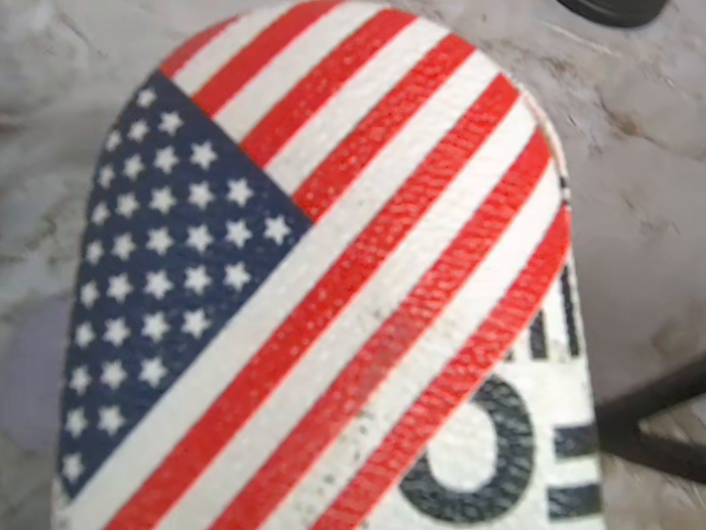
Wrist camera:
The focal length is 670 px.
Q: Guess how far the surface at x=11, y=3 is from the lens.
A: 37.7 cm.
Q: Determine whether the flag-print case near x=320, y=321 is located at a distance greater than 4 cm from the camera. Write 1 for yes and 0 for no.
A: 1
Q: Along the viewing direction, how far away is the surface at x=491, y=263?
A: 7.5 cm.
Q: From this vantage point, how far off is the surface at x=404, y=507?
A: 7.1 cm.
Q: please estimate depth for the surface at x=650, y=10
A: 49.9 cm.
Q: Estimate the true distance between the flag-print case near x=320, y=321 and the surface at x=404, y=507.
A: 2.0 cm.
